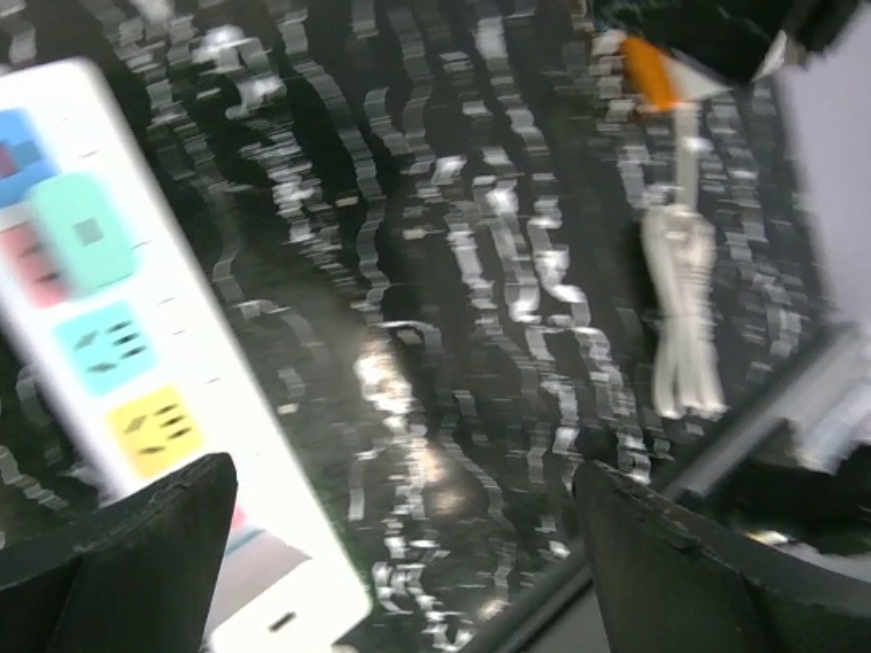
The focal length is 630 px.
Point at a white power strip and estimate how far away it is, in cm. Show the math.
Position in the image: (26, 164)
Endpoints: (56, 414), (220, 311)
Size in pixels = sqrt((220 - 56)**2 + (414 - 311)**2) = 194 px
Actual size ~ 8.3 cm
Distance = focal length * actual size / size in pixels = 630 * 8.3 / 194 = 27.0 cm
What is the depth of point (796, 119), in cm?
65.1
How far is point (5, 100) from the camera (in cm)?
24.9
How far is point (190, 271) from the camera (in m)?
0.291
